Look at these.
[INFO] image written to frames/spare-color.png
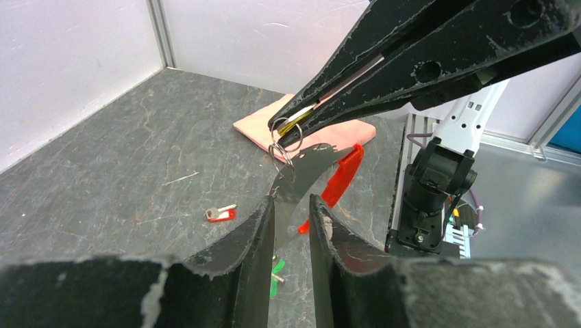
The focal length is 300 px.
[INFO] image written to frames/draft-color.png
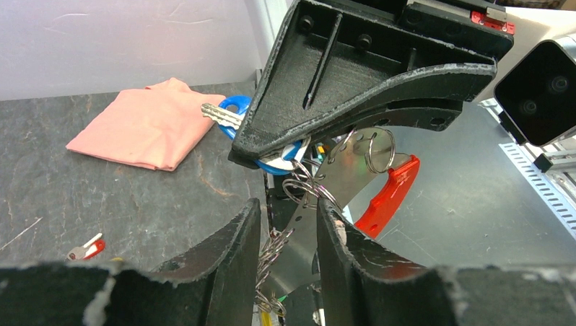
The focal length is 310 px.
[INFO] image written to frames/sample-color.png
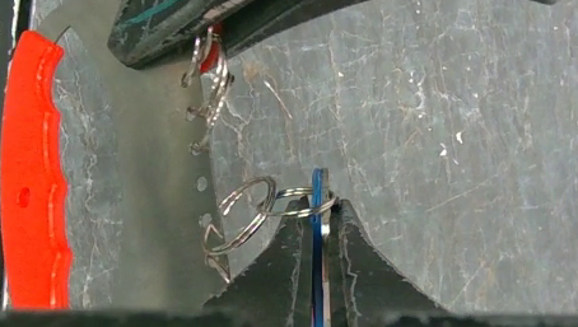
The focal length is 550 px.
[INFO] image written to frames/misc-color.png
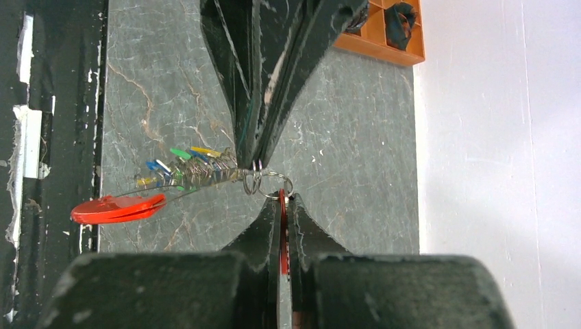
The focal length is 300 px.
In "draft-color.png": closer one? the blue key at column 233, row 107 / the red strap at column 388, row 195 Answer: The blue key
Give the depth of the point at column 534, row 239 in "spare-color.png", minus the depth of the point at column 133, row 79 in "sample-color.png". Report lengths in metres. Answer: 0.342 metres
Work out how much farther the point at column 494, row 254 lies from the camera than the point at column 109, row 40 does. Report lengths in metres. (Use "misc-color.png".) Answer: 0.310 metres
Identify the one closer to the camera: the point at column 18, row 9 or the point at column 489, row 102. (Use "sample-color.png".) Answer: The point at column 18, row 9
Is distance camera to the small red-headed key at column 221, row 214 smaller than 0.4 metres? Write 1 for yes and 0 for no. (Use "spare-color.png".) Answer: 0
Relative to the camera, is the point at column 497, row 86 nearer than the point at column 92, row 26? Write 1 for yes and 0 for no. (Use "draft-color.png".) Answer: 1
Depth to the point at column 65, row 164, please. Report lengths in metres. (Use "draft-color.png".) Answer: 0.587 metres
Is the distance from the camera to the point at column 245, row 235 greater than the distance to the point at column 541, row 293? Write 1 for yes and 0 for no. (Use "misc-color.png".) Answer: 0
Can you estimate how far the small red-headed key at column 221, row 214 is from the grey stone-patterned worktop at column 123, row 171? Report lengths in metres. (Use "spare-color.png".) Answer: 0.227 metres
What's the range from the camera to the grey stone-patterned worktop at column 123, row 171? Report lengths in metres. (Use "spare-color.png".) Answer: 0.570 metres
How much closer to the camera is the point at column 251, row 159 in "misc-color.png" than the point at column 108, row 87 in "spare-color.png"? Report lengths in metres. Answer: 0.602 metres
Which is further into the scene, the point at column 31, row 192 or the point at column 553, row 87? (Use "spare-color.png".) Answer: The point at column 553, row 87
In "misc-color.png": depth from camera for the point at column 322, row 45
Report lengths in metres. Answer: 0.116 metres
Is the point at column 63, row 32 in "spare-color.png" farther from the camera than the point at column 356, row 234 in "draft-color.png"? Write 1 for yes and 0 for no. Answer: 1
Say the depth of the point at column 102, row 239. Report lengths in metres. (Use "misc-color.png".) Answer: 0.330 metres
